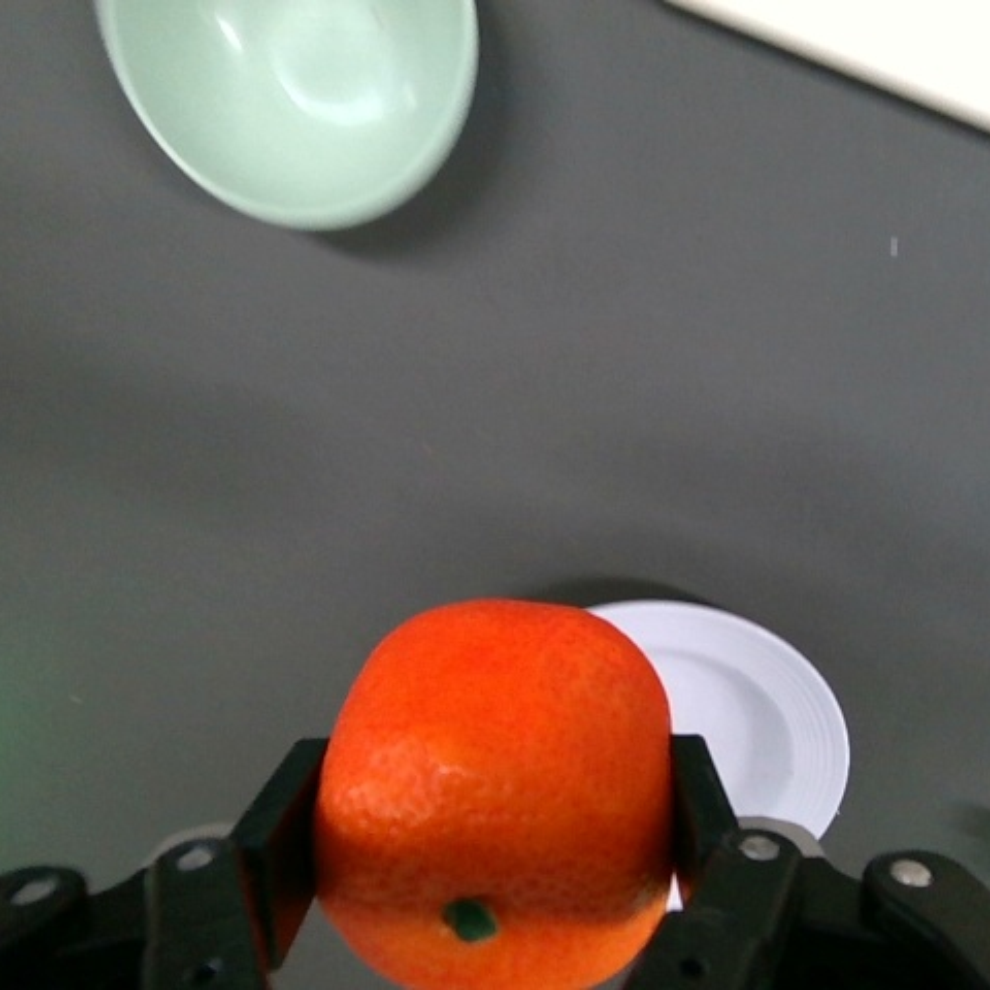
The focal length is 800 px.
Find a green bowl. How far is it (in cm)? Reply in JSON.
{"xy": [310, 112], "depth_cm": 33.7}
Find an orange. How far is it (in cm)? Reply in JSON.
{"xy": [493, 815], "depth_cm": 12.5}
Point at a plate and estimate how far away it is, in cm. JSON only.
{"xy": [741, 689], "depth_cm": 43.4}
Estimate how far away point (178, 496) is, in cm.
42.3
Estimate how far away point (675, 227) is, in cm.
35.8
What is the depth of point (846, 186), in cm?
34.9
